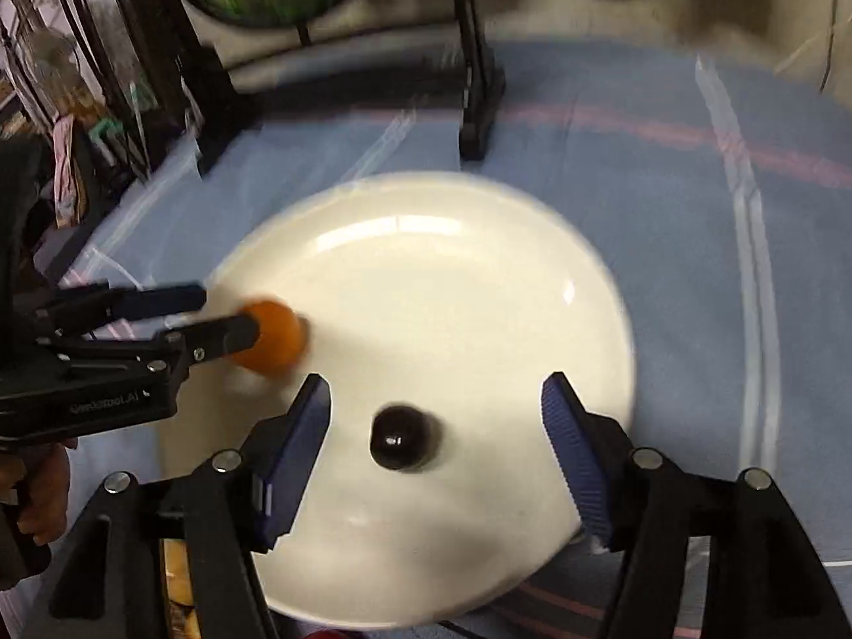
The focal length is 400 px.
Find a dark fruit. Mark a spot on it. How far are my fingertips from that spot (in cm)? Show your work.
Where the fingertips would meet: pixel (442, 388), depth ≈ 12.9 cm
Dark fruit: pixel (401, 433), depth ≈ 16.2 cm
Forward = object depth - fingertip depth = 16.2 - 12.9 = 3.3 cm
Right of the fingertips ≈ -1.7 cm
Down from the fingertips ≈ 3.0 cm
Total distance = √(forward² + right² + down²) = √(3.3² + (-1.7)² + 3.0²) = 4.8 cm
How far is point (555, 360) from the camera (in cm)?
18.5
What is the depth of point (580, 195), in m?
0.259
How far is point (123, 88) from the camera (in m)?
1.208
